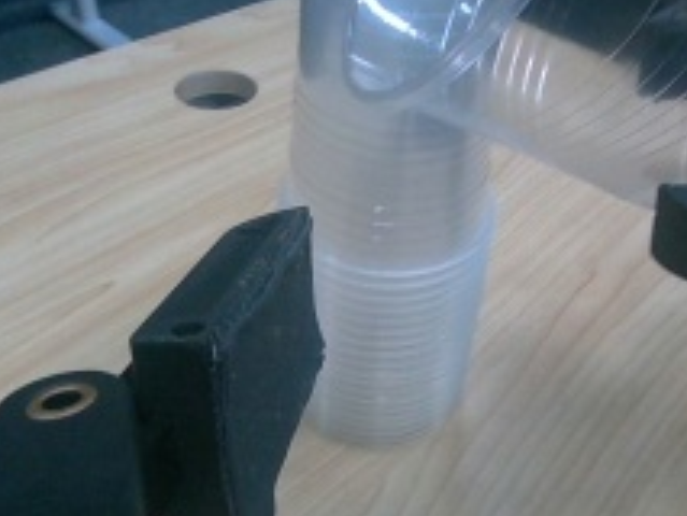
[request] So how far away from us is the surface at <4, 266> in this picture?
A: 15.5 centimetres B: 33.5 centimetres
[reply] B
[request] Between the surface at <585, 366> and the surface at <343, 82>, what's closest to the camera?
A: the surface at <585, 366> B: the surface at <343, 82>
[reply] B
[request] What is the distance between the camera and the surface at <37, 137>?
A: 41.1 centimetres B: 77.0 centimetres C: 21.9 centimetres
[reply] A
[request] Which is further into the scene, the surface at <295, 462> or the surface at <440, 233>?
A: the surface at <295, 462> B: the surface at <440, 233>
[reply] A
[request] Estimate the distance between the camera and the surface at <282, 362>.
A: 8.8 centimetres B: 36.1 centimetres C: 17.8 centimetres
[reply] A
